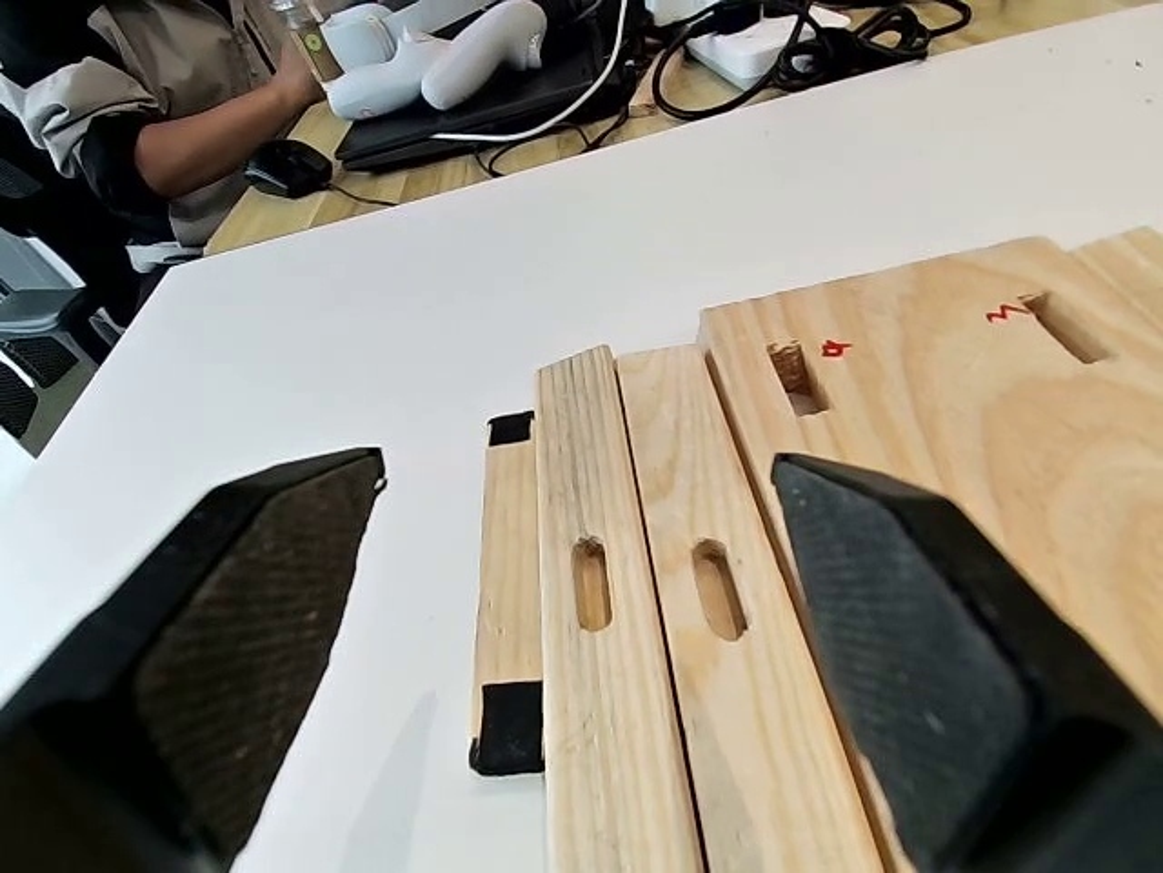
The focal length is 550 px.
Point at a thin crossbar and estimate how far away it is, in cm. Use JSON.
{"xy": [511, 599], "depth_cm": 17.4}
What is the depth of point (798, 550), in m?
0.09
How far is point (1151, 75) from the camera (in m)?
0.31
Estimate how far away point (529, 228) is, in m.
0.36
